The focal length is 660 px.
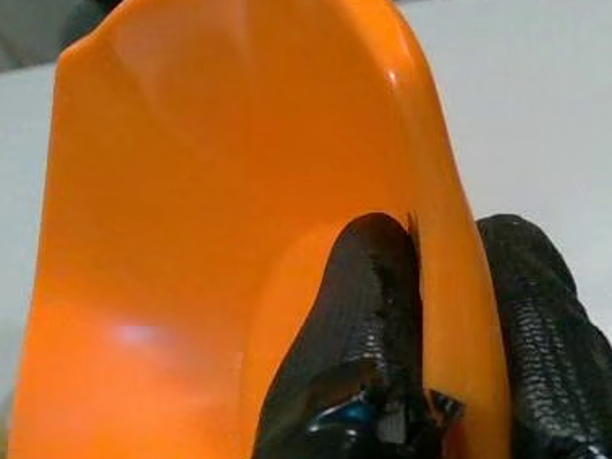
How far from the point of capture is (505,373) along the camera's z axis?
0.062 metres

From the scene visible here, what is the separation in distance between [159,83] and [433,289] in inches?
4.24

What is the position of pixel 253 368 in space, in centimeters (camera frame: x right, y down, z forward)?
(-1.3, 3.6, 17.8)

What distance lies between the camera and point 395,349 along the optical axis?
0.064 m

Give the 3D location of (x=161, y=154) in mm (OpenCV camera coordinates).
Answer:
(-36, -19, 170)

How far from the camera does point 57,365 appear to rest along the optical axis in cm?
19.8

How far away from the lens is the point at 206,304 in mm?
185

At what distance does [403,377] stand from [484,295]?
1.1 centimetres

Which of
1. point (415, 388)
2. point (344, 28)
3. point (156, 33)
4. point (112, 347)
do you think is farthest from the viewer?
point (112, 347)

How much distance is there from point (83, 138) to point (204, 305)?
0.054 meters

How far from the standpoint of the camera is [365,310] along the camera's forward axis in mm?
67

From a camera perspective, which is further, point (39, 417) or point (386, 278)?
point (39, 417)

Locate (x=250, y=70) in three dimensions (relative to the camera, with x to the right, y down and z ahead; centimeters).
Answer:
(-1.1, -3.1, 13.1)

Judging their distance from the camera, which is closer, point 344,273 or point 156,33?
point 344,273

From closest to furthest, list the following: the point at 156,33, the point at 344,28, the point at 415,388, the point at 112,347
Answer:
the point at 415,388 → the point at 344,28 → the point at 156,33 → the point at 112,347

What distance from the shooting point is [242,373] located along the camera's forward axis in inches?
7.18

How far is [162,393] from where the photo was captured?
19.1cm

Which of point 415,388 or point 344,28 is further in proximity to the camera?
point 344,28

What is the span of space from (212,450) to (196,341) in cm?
2.9

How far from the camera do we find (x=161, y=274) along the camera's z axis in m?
0.188

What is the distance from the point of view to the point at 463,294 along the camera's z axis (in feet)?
0.208

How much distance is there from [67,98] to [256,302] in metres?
0.069

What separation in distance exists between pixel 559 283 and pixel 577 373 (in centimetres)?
1.4
